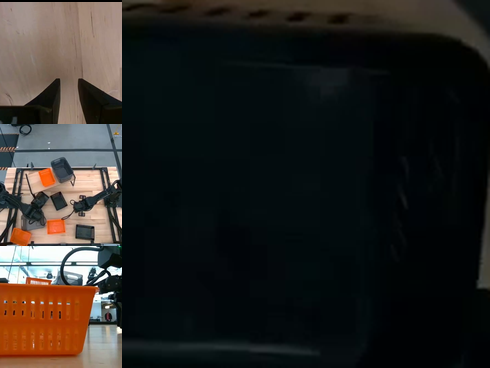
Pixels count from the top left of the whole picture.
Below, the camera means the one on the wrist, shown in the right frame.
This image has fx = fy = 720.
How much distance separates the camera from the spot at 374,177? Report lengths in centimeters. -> 15.6 centimeters.
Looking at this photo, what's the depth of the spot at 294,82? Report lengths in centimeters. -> Roughly 15.2 centimeters from the viewpoint.
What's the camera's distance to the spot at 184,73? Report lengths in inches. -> About 6.2 inches.
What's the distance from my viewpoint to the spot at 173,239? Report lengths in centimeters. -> 17.6 centimeters.
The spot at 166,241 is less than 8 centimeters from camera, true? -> no
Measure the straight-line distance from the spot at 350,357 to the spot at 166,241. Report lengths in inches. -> approx 2.1 inches
